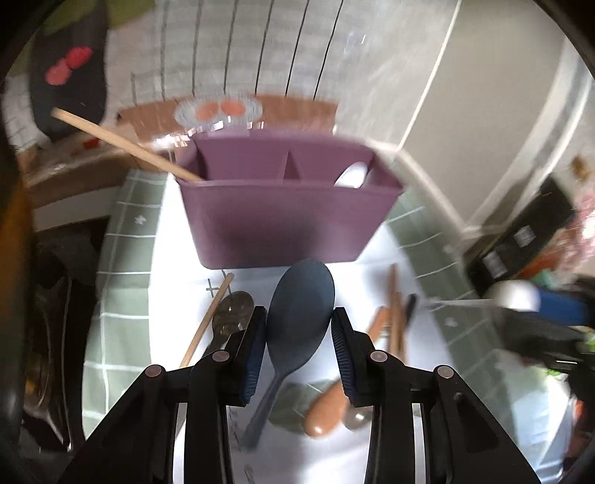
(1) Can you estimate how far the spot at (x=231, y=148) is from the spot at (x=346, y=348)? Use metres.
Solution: 0.193 metres
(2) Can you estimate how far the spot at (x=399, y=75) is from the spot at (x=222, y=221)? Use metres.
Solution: 0.333 metres
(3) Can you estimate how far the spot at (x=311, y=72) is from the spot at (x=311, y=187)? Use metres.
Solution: 0.202 metres
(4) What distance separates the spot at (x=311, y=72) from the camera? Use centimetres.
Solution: 23.2 centimetres
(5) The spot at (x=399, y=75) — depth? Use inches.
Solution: 9.7 inches
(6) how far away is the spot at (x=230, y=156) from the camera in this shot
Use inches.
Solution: 7.9 inches
